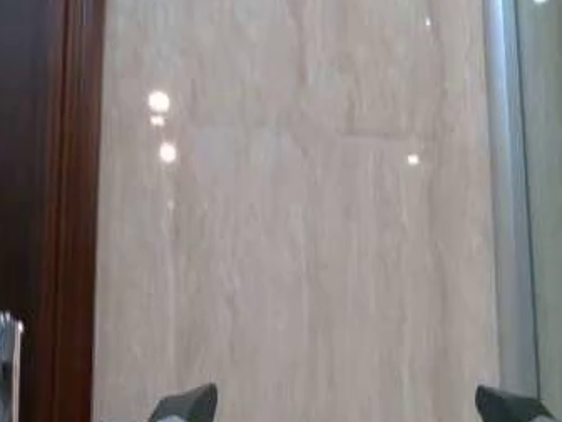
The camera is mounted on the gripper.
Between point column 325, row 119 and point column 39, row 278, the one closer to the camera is point column 39, row 278.
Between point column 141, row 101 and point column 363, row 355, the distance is 0.36 m.
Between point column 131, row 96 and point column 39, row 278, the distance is 0.19 m.
